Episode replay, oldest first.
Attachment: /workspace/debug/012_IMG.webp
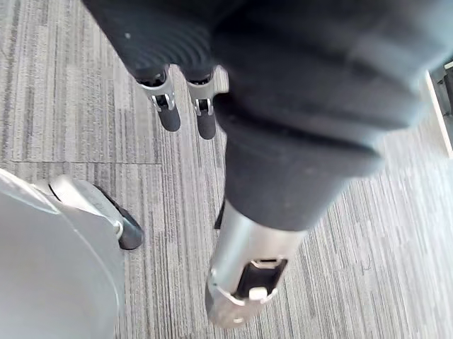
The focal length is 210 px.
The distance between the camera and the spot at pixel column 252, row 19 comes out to 4.3 cm.
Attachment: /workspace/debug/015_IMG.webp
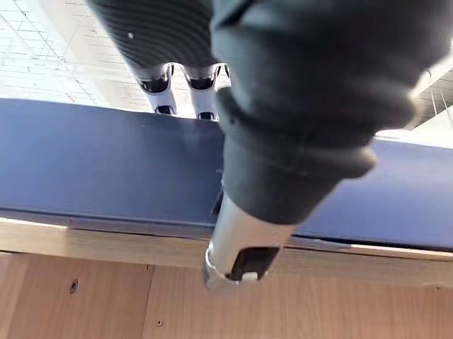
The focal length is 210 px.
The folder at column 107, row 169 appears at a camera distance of 9.9 cm.
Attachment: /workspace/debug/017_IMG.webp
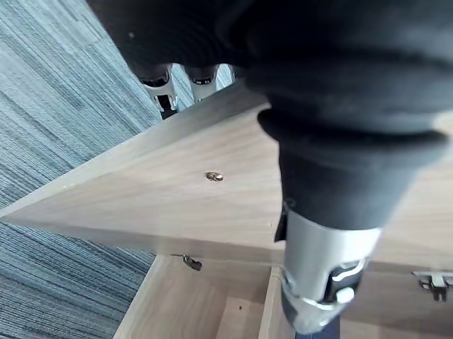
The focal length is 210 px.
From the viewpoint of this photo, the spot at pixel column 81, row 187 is 14.0 cm away.
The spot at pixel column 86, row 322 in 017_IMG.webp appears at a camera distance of 54.6 cm.
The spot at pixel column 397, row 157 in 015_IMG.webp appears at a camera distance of 11.8 cm.
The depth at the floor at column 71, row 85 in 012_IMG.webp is 51.1 cm.
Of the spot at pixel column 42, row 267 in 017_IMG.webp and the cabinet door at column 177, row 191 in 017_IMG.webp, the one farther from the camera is the spot at pixel column 42, row 267 in 017_IMG.webp.
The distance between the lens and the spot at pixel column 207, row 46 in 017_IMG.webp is 6.8 cm.
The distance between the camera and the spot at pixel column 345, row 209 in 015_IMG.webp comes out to 10.5 cm.
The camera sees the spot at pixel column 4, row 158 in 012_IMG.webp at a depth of 42.5 cm.
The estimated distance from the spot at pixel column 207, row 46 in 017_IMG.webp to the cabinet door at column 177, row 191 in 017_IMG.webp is 8.1 cm.
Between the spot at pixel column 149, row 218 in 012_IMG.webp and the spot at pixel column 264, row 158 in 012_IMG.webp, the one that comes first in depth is the spot at pixel column 264, row 158 in 012_IMG.webp.
